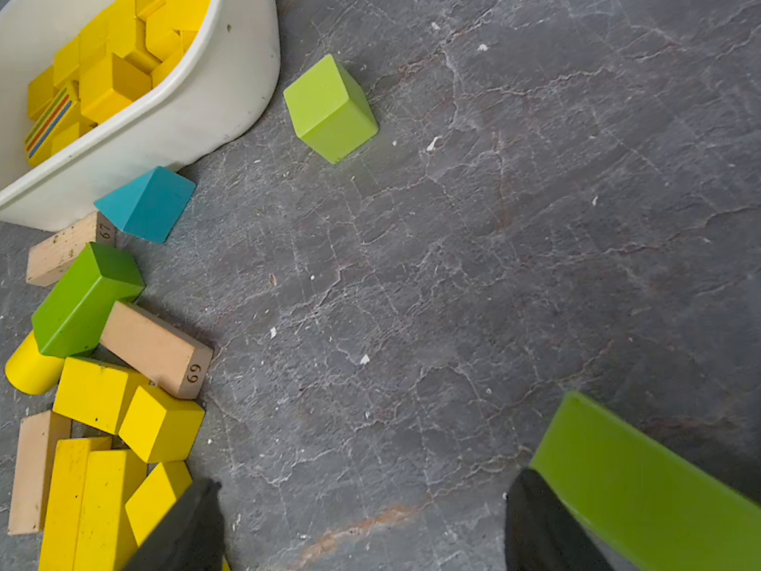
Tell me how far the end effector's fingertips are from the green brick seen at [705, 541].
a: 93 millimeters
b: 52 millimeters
a
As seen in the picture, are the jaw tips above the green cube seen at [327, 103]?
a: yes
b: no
b
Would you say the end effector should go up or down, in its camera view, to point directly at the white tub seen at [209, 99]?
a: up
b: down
a
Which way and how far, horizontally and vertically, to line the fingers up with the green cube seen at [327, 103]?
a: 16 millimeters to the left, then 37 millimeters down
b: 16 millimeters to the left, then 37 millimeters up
b
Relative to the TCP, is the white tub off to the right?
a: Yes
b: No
b
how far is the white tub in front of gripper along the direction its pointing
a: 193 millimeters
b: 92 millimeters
a
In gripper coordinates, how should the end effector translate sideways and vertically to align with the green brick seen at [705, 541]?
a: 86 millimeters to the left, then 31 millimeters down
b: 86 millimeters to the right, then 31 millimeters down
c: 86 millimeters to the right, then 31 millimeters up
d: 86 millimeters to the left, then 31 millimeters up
b
